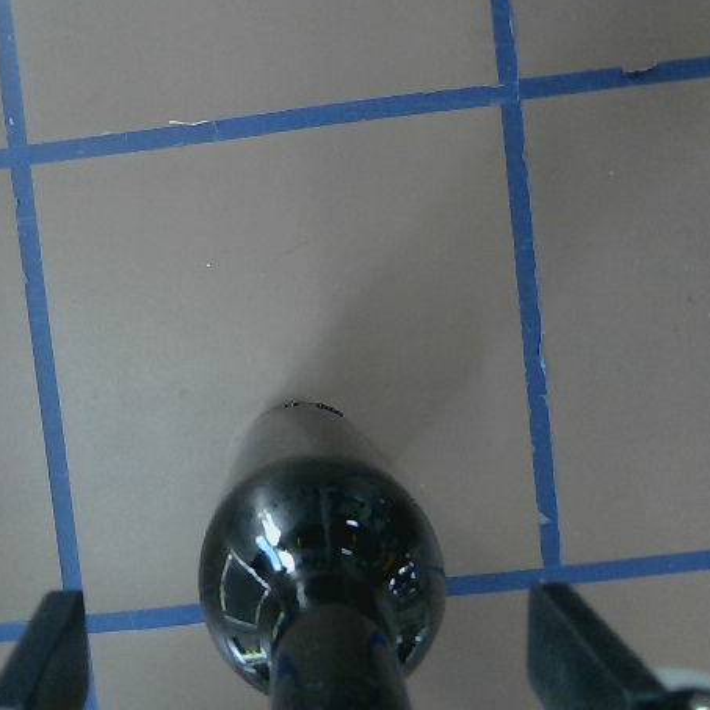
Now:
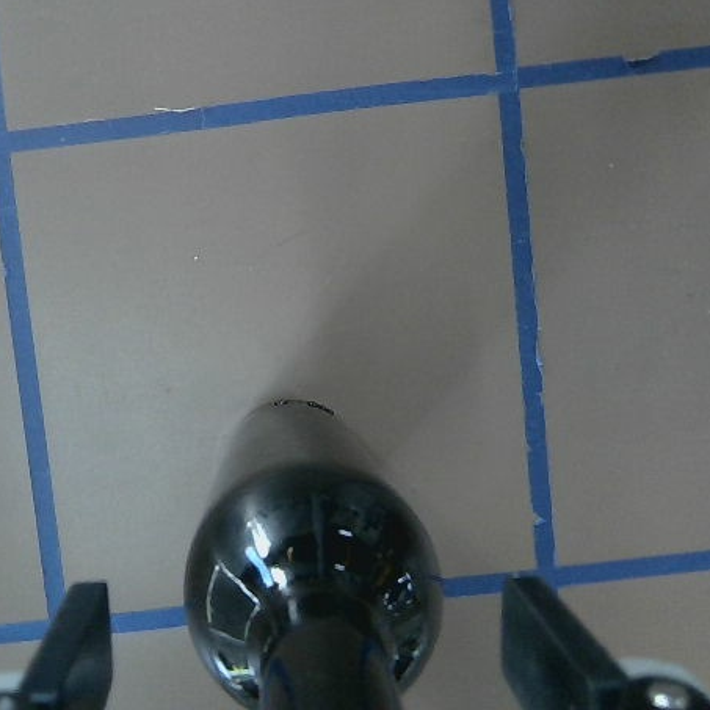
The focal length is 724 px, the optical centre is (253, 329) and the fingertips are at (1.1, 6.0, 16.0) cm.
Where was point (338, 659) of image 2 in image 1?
[345, 642]
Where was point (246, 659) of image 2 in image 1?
[259, 642]
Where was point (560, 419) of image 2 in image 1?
[564, 420]
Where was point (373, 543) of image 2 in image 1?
[378, 532]
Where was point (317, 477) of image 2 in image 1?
[325, 469]
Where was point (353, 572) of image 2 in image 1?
[359, 557]
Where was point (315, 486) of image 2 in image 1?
[323, 478]
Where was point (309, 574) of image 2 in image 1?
[317, 558]
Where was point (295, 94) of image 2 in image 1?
[304, 107]
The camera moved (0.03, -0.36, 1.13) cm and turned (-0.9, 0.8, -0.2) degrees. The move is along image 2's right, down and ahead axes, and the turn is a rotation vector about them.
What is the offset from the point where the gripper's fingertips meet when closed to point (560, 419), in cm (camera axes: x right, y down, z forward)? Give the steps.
In image 1: (564, 420)
Lens distortion: small
Corrected for the turn = (564, 420) rotated by (0.9, -0.8, 0.2) degrees = (551, 409)
Parallax in y = 409 - 419 = -10 px
Pixels from centre = 409 - 329 = 80 px
Depth = (focal length × move down - pixels from centre × move ahead) / parallax = (724 × (-0.36) - 80 × 1.13) / (-10) = (-260.64 - 90.4) / (-10) = -351.04 / (-10) = 35.1 cm
Right of the camera = (x - centre x) × depth / focal length = (560 - 253) × 35.1 / 724 = 14.9 cm
Down from the camera = (y - centre y) × depth / focal length = (419 - 329) × 35.1 / 724 = 4.4 cm
From the fingertips = (right, down, depth) - fingertips = (14.9, 4.4, 35.1) - (1.1, 6.0, 16.0) = (13.8, -1.6, 19.1) cm
If I closed now, would that point be between the fingertips? no
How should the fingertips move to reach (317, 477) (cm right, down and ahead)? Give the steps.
In image 1: (325, 469)
Lens distortion: small
Corrected for the turn = (325, 469) rotated by (0.9, -0.8, 0.2) degrees = (314, 457)
Parallax in y = 457 - 477 = -20 px
Pixels from centre = 457 - 329 = 128 px
Depth = (focal length × move down - pixels from centre × move ahead) / parallax = (724 × (-0.36) - 128 × 1.13) / (-20) = (-260.64 - 144.64) / (-20) = -405.28 / (-20) = 20.3 cm
Right of the camera = (x - centre x) × depth / focal length = (317 - 253) × 20.3 / 724 = 1.8 cm
Down from the camera = (y - centre y) × depth / focal length = (477 - 329) × 20.3 / 724 = 4.1 cm
From the fingertips = (right, down, depth) - fingertips = (1.8, 4.1, 20.3) - (1.1, 6.0, 16.0) = (0.7, -1.9, 4.3) cm
If I closed now, would that point be between the fingertips? no
